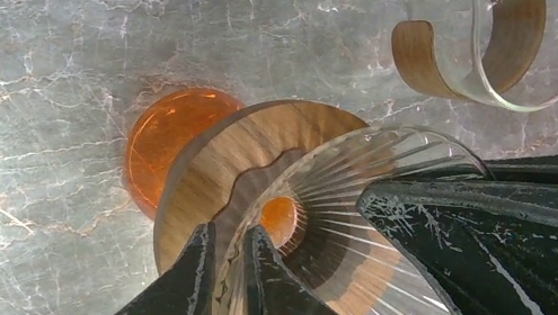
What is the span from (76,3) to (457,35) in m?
0.192

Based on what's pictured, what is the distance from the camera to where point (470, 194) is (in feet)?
0.451

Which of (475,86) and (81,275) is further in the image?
(81,275)

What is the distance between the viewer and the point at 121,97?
27.6 centimetres

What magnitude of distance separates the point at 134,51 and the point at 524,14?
0.208 meters

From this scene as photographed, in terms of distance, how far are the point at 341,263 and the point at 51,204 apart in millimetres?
176

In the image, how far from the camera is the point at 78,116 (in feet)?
0.882

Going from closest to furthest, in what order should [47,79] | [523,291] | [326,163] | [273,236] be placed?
1. [523,291]
2. [326,163]
3. [273,236]
4. [47,79]

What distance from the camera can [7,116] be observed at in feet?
0.831

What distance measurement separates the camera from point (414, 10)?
0.346 m

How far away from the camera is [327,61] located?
32.7 centimetres

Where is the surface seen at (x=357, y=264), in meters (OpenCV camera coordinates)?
(0.031, 0.043, 0.194)

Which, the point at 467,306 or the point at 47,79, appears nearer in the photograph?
the point at 467,306

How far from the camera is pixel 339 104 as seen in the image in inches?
13.28

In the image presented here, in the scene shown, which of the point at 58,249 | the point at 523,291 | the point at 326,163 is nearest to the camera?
the point at 523,291

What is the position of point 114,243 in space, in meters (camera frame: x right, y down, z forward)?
(-0.102, 0.054, 0.293)

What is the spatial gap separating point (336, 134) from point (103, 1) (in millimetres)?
163

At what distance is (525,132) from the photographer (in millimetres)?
418

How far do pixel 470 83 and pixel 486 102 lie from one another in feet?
0.045

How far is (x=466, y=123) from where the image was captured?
38.9 cm

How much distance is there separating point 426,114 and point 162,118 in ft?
0.645

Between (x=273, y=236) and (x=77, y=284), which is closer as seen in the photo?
(x=273, y=236)

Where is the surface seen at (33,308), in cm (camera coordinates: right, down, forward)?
(-15.0, 9.2, 28.0)
